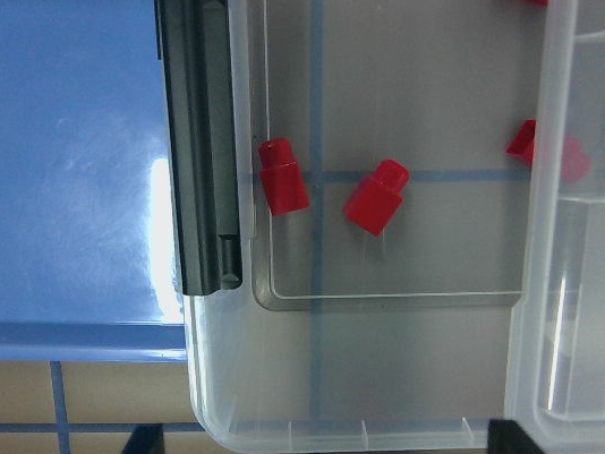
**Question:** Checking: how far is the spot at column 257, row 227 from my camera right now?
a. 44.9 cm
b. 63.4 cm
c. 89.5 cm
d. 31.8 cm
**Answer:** a. 44.9 cm

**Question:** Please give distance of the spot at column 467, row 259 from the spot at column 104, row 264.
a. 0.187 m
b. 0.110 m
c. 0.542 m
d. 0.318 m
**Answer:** d. 0.318 m

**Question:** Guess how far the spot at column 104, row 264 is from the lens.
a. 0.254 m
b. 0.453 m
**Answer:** b. 0.453 m

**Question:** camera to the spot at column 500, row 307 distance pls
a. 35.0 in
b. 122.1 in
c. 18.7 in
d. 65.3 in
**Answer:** c. 18.7 in

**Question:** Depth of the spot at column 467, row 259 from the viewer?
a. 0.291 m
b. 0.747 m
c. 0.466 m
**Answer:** c. 0.466 m

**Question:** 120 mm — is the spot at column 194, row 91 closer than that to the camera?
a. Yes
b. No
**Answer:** b. No

